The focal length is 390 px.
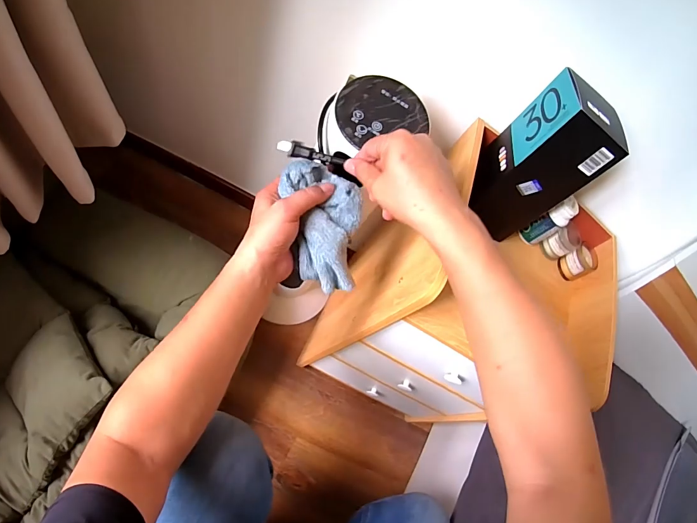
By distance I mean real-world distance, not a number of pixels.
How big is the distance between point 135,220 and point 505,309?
688 millimetres

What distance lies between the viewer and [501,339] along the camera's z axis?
0.293 metres

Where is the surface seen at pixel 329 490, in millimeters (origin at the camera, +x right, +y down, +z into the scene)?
(-25, 522, 784)

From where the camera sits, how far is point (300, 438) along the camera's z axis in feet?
2.672

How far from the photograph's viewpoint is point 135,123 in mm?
842

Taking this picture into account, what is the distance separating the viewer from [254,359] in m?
0.830

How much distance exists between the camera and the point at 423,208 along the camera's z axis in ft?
1.090

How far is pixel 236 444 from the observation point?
0.395 metres

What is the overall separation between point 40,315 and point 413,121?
719 millimetres

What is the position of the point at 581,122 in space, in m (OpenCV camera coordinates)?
(0.257, -0.147, 0.348)

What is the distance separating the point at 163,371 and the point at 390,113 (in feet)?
1.248

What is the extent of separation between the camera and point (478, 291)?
0.312 m

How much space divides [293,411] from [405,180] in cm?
66.4

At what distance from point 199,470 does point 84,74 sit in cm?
55.9

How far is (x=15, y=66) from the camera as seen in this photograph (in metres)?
0.296

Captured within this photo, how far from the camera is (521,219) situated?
0.501m

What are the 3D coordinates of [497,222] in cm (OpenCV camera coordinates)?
(20.9, -5.5, 51.7)

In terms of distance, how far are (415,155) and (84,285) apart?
2.220 ft
